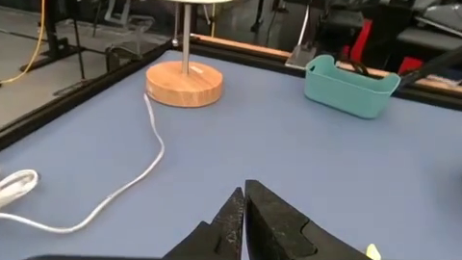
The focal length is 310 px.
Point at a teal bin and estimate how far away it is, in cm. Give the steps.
Location: (350, 91)
Edges: (306, 75), (389, 98)
Size in the image = √((389 - 306)² + (98 - 75)²) = 86 px
Real size ≈ 14.6 cm
Depth = focal length · real size / size in the image = 310 · 14.6 / 86 = 52.6 cm
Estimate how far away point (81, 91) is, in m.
0.524
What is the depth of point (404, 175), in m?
0.424
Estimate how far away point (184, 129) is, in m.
0.474
